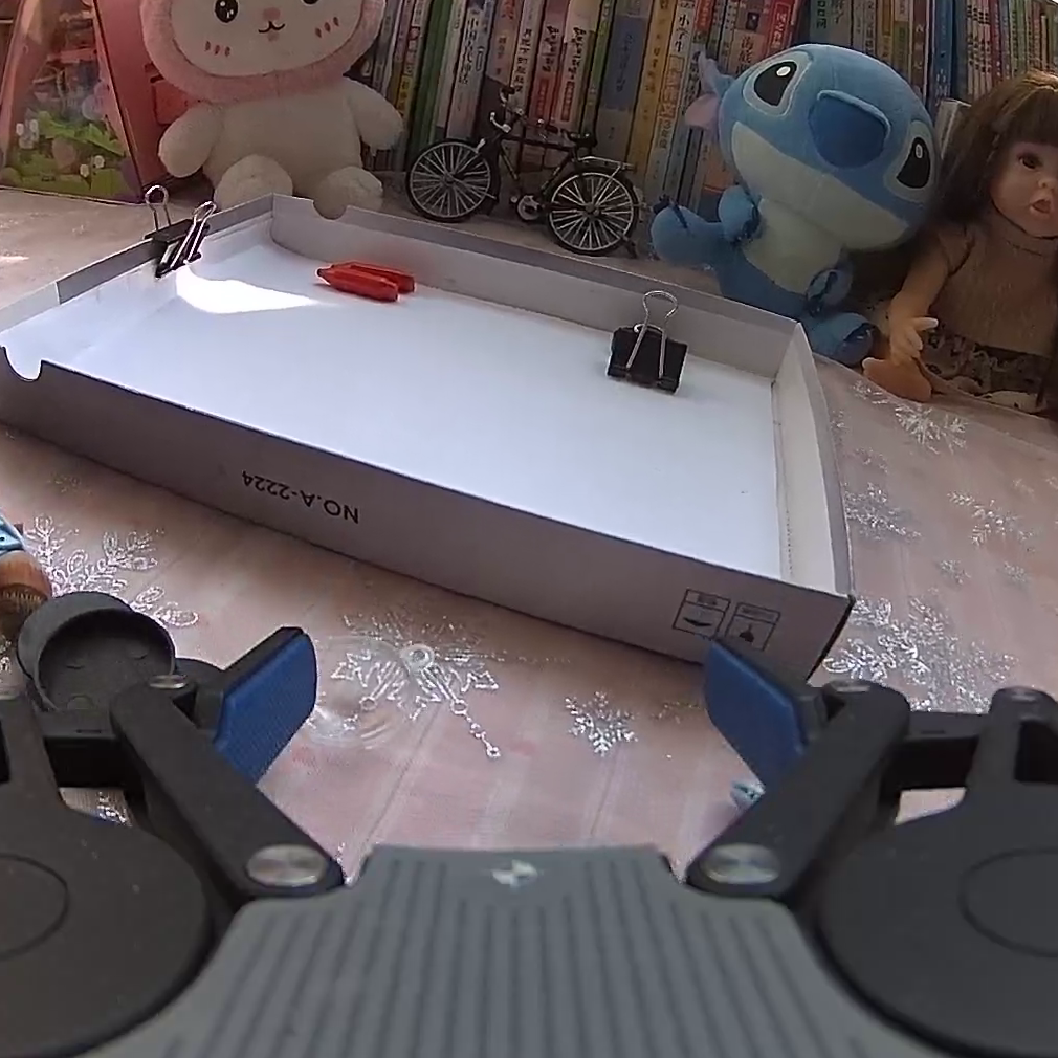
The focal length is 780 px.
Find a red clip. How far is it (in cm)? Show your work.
Pixel: (367, 280)
Endpoints: (317, 270), (414, 290)
Apparent size = √((414 − 317)² + (290 − 270)²) = 99 px
Actual size ≈ 5.1 cm
Depth = focal length × actual size ÷ apparent size = 780 × 5.1 ÷ 99 = 40.2 cm
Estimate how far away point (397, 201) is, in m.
0.579
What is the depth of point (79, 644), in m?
0.140
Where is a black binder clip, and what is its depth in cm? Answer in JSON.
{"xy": [640, 355], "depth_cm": 35.9}
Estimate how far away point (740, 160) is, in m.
0.444
